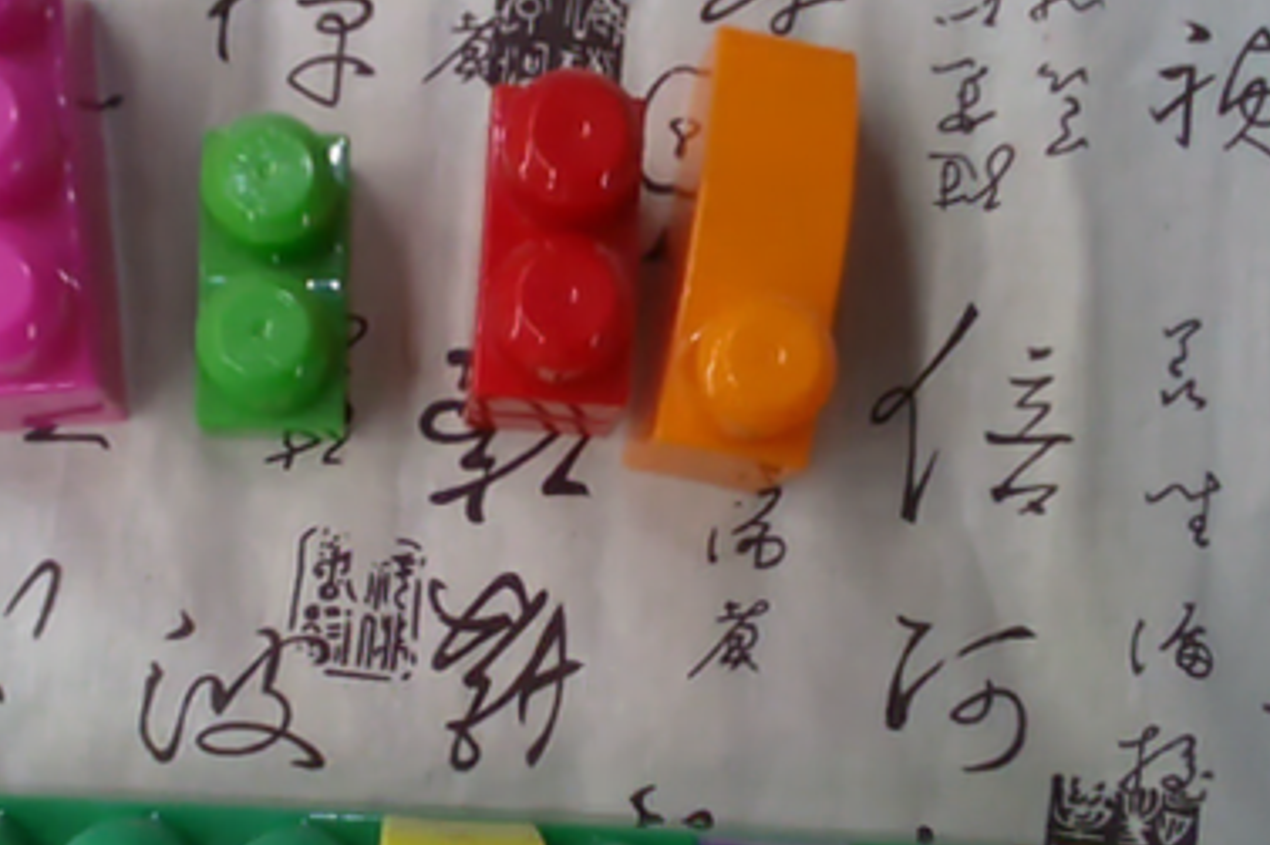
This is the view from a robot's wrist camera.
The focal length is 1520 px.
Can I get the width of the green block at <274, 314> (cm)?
3.0 cm
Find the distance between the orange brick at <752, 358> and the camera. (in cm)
28.1 cm
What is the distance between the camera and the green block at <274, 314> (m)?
0.294 m
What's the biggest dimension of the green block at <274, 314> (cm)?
6.2 cm
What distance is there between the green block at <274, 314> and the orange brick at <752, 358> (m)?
0.092 m
